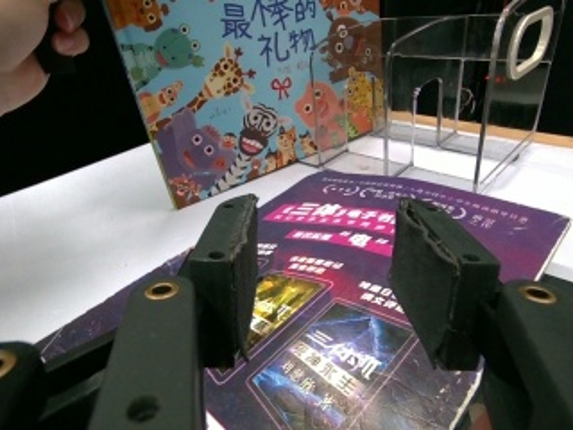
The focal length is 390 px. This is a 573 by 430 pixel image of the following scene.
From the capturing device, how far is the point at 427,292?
0.290ft

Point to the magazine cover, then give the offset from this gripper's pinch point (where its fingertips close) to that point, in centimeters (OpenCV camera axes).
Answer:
(364,296), offset (2.6, 3.2, 7.3)

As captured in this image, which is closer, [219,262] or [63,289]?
[219,262]

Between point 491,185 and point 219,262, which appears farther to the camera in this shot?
point 491,185

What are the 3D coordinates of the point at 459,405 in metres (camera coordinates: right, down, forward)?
(0.059, 0.065, 0.130)

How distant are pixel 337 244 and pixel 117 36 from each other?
9.19 inches

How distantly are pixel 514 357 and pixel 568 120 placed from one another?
1766 millimetres

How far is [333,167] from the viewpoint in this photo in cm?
40.0

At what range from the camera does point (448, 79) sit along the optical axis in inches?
15.09

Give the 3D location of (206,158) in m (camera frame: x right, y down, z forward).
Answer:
(-0.076, -0.054, 0.377)

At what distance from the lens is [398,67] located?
32.5cm

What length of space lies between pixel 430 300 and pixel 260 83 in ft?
1.109

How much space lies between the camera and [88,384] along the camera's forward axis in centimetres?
6.5

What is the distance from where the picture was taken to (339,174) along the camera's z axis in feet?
1.001

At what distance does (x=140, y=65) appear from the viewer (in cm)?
31.6

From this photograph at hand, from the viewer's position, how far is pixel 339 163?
405 millimetres

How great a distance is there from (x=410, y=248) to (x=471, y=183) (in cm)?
27.5

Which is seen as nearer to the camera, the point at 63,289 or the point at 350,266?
the point at 350,266
